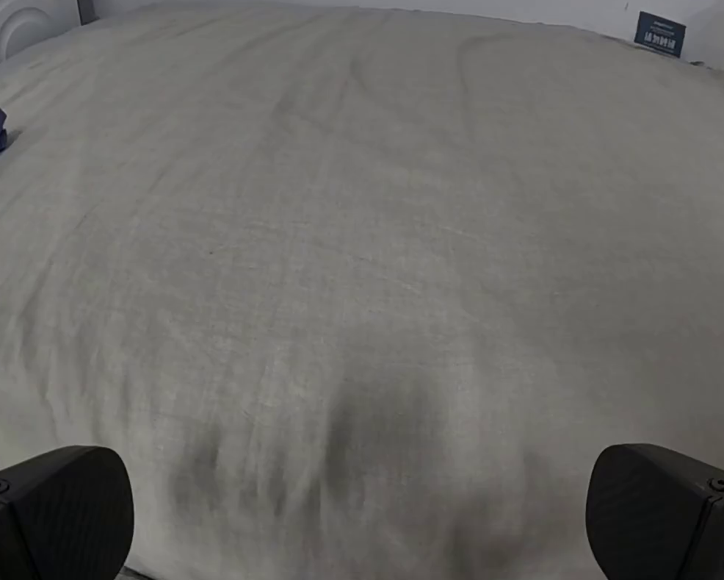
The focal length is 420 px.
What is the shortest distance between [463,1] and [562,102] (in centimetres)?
80.5

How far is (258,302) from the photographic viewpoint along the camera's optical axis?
200 millimetres

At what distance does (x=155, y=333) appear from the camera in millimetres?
183

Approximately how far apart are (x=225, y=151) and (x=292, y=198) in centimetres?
8.7

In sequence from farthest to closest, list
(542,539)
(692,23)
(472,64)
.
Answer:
(692,23), (472,64), (542,539)

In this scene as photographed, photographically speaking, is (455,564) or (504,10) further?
(504,10)

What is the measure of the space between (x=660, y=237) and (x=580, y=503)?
209 millimetres

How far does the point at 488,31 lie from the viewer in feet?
2.252

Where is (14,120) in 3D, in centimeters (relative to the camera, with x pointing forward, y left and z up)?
(36.1, 42.7, 19.2)

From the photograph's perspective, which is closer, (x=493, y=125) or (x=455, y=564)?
(x=455, y=564)

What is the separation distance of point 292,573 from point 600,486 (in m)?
0.120

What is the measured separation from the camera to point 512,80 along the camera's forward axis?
1.485ft

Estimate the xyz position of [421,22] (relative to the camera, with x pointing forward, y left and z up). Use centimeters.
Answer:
(74.3, -12.7, 55.5)

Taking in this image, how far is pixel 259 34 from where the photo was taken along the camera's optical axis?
0.586 m

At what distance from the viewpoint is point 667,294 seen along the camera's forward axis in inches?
8.36

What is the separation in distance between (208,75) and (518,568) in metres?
0.525

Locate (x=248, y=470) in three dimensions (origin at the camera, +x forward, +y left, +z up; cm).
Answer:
(15.0, 4.3, -7.1)

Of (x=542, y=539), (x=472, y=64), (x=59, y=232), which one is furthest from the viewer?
(x=472, y=64)

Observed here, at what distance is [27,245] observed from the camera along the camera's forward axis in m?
0.216

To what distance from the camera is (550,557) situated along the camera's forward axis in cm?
13.5

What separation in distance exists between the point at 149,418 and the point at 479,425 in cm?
13.7

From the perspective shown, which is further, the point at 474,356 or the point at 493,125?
the point at 493,125

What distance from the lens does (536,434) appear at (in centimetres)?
15.7
